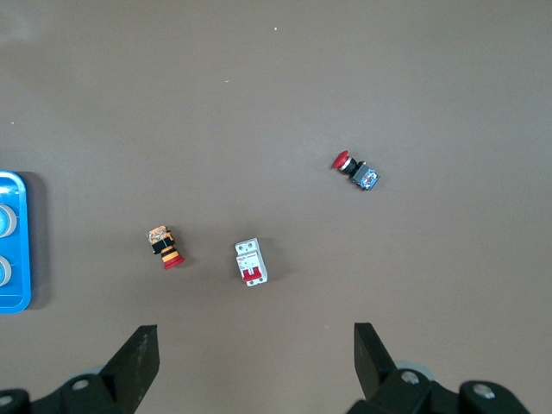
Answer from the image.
Please find the distance between the white circuit breaker and the gripper's fingertips. Give it in m. Leave out the unit.
0.402

